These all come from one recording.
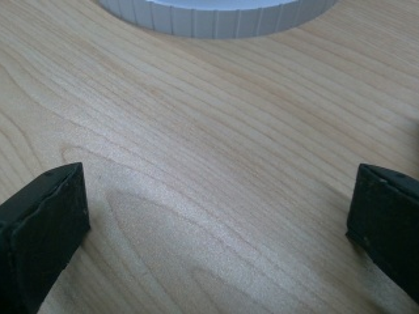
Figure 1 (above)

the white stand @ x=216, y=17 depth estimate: 13.0 centimetres.
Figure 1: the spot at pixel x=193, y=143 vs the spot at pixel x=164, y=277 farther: The spot at pixel x=193, y=143.
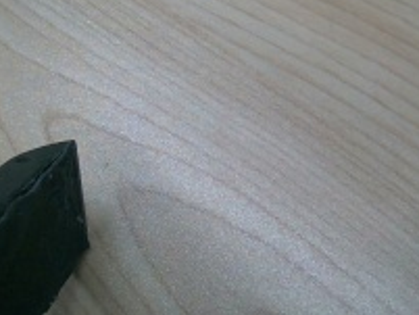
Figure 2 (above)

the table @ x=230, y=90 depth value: 11.3 centimetres.
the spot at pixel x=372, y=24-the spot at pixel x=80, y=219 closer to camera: The spot at pixel x=80, y=219.
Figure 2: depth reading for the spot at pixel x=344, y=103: 10.9 centimetres.
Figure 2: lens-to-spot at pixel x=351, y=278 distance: 9.2 centimetres.
